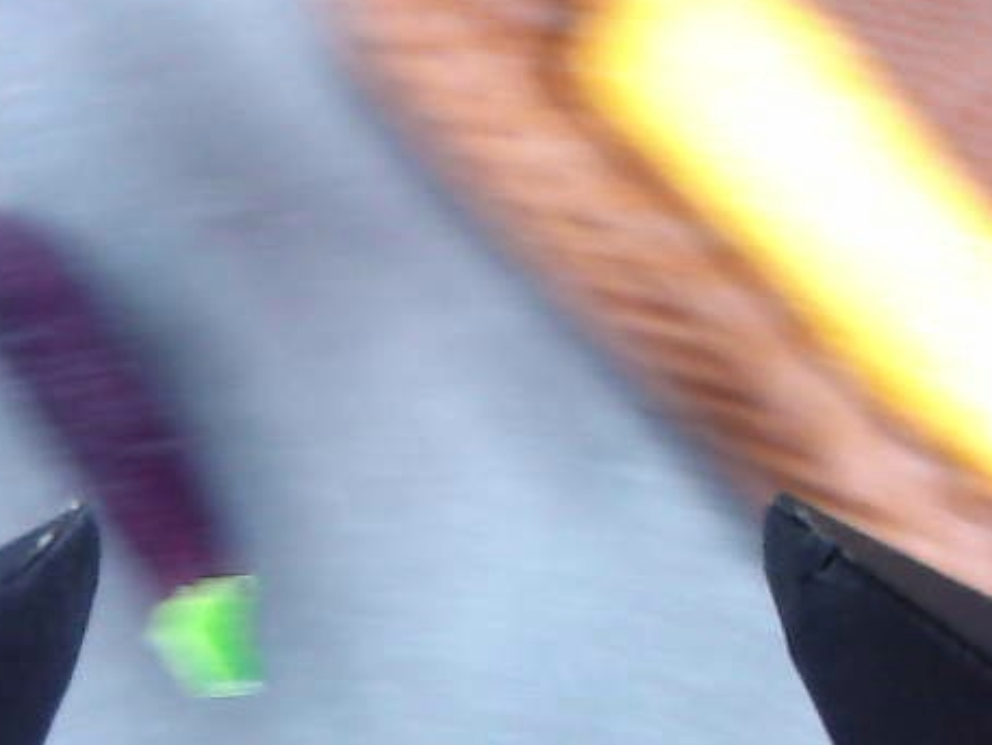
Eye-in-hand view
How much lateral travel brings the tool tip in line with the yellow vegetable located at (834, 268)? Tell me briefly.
About 11.8 cm to the right.
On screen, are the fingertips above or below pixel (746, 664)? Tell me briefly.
In the camera image, the fingertips are above pixel (746, 664).
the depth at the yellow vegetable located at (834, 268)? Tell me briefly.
I'd say 29.2 cm.
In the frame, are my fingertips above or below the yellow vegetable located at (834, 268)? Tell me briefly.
In the frame, the fingertips are below the yellow vegetable located at (834, 268).
